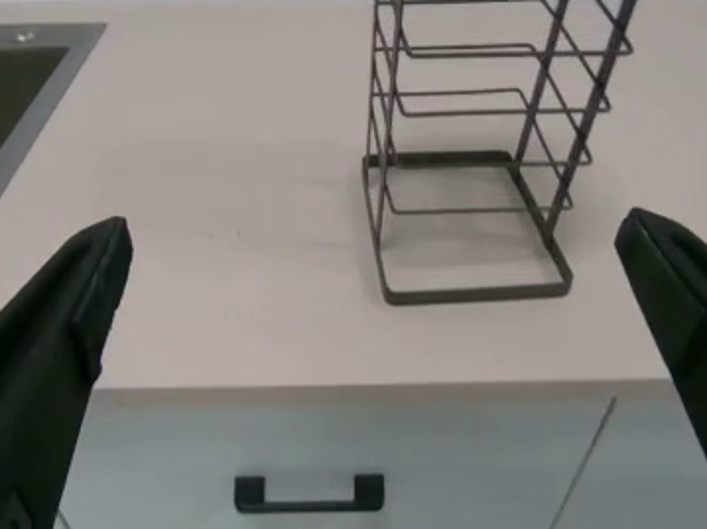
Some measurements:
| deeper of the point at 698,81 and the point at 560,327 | the point at 698,81 |
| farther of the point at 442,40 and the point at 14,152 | the point at 442,40 |
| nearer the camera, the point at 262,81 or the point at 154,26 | the point at 262,81 |
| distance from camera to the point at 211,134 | 53.7 cm |
